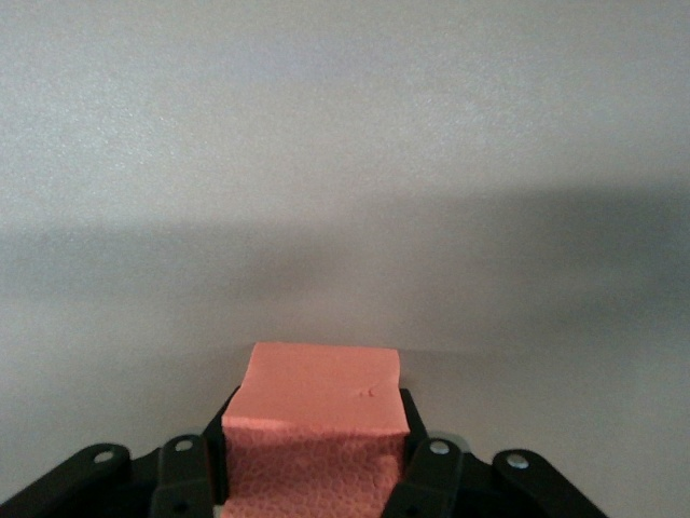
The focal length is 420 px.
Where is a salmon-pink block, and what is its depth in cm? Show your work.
Location: (315, 423)
Edges: (223, 430), (408, 430)
Apparent size = 408 - 223 = 185 px
Actual size ~ 5.4 cm
Depth = focal length * actual size / apparent size = 420 * 5.4 / 185 = 12.3 cm
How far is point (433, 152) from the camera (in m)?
0.164
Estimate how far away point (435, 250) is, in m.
0.172
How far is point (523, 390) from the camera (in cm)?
18.3
